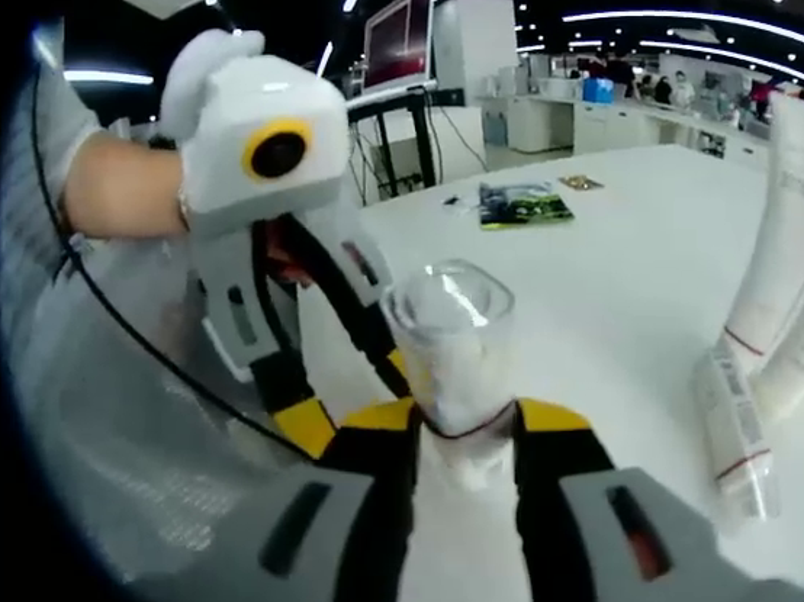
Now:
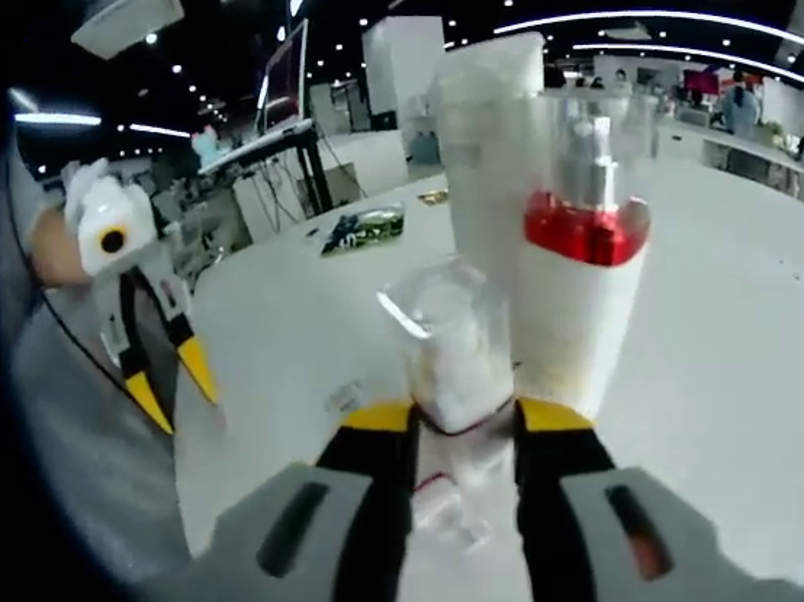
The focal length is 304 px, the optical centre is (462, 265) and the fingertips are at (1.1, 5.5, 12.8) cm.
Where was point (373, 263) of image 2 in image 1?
[549, 242]
